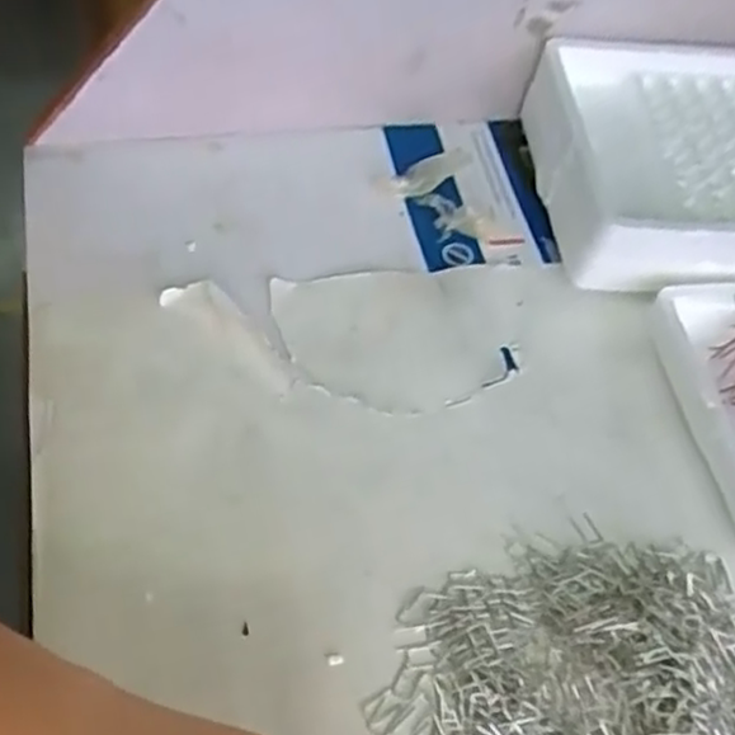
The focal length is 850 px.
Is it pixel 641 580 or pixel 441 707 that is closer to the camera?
pixel 441 707

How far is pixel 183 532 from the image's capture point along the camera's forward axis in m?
0.362

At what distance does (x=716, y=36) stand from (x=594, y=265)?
199mm

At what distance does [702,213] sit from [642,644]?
0.799 ft

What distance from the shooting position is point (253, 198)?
0.502 metres

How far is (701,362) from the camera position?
0.453m

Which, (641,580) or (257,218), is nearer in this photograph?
(641,580)

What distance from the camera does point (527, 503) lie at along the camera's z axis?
0.400 m

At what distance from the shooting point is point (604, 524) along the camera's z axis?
39.8 cm

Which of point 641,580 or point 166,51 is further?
point 166,51

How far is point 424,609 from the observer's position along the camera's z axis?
357 millimetres

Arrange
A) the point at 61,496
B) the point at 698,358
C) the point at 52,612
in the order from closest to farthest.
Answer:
the point at 52,612, the point at 61,496, the point at 698,358

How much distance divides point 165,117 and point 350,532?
0.284 metres

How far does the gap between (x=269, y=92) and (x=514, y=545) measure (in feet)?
0.983

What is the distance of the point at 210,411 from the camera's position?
0.408 m

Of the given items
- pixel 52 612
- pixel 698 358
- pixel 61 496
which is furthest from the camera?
pixel 698 358

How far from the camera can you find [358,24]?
49.4cm

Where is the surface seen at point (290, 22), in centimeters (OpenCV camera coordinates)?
(-4.4, -18.4, 47.9)

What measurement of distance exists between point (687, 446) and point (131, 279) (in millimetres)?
295

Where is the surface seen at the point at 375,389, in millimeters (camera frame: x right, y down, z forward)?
(3, 12, 429)

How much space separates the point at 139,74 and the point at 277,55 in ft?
0.257

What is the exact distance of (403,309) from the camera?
1.541 ft

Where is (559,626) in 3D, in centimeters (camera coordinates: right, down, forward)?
(8.0, 11.0, 35.7)
